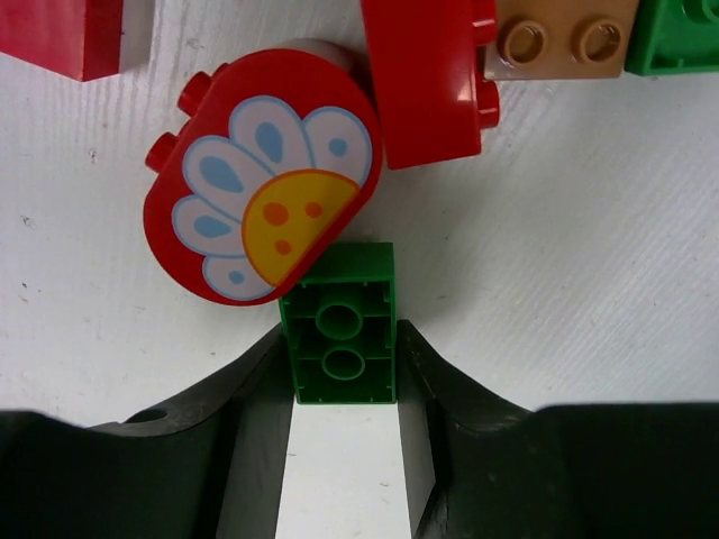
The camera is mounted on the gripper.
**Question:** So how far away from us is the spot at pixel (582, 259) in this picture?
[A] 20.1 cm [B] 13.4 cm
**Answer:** B

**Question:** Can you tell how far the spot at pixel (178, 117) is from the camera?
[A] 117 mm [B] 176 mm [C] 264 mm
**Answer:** A

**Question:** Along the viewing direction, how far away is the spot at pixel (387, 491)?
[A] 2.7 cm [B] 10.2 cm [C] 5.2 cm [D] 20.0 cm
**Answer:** D

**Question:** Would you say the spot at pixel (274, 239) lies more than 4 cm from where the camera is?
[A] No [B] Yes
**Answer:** B

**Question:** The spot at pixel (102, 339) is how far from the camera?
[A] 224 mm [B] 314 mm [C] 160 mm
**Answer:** C

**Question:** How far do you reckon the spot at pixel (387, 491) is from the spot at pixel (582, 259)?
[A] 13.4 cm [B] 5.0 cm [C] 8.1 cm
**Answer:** A

